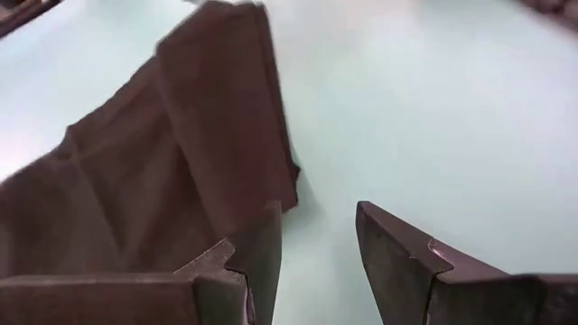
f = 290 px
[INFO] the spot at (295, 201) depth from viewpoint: 20 centimetres.
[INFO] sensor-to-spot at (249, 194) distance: 20 centimetres.
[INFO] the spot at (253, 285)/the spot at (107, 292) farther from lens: The spot at (253, 285).
